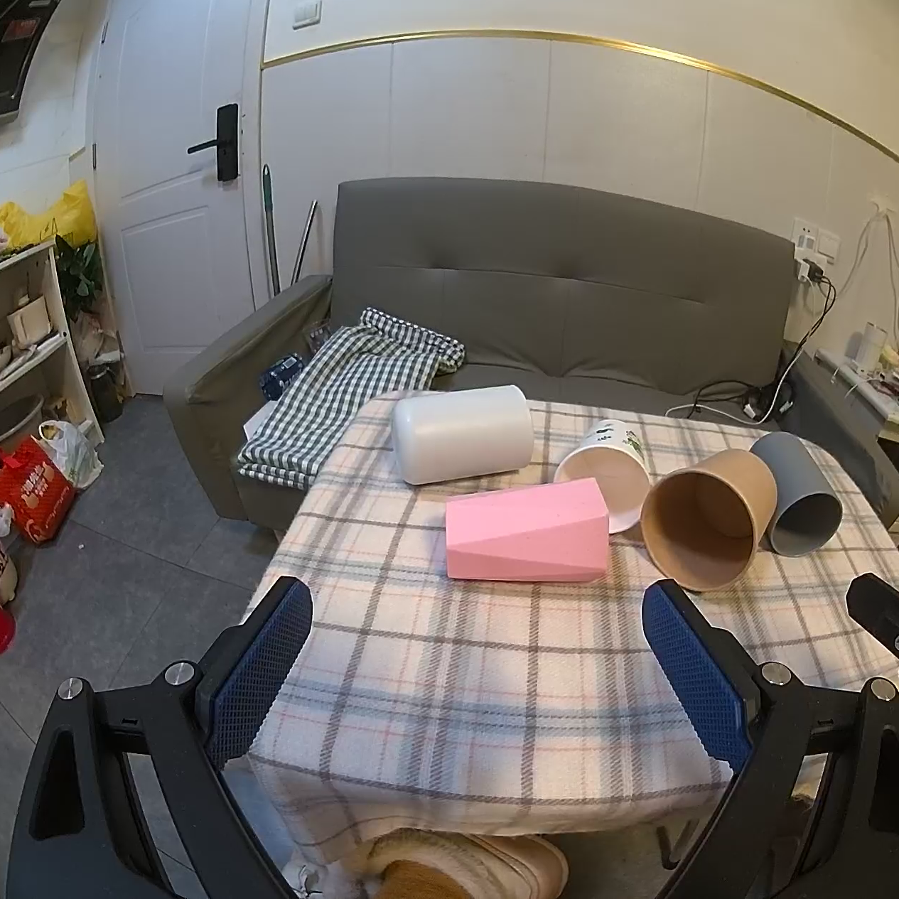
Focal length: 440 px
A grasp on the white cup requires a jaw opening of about 2.7 inches.
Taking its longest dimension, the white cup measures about 4.2 inches.
